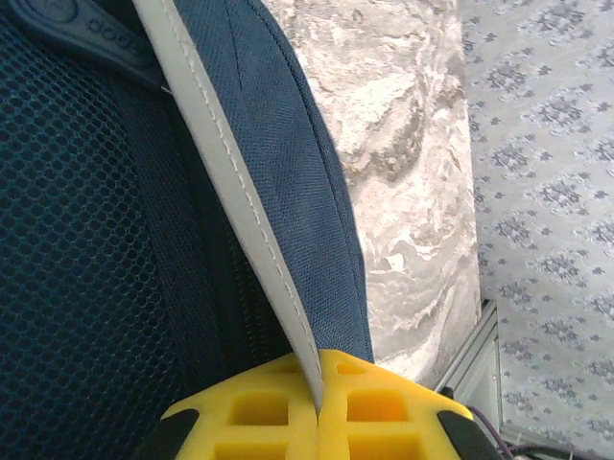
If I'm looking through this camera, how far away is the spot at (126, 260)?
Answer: 8.2 cm
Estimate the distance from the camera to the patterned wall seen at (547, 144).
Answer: 52.8 cm
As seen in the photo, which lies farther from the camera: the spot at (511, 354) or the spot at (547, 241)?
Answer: The spot at (511, 354)
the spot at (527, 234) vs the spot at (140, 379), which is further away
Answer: The spot at (527, 234)
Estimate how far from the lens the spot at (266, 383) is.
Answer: 7.3 cm
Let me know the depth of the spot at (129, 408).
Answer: 7.8 cm
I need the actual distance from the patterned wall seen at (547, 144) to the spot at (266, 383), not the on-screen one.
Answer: 59.0 cm
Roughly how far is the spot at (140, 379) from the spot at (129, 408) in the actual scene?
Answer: 0.6 cm
